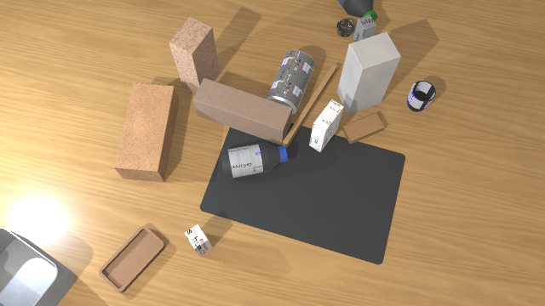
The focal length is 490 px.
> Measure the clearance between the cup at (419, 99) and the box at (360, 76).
approximately 2.0in
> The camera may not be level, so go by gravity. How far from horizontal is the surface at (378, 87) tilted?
approximately 90°
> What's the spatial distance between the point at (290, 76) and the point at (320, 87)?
approximately 3.0in
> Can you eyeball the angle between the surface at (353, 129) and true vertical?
approximately 90°
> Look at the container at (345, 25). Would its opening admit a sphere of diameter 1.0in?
yes
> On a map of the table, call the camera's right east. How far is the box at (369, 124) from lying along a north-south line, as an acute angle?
approximately 65°
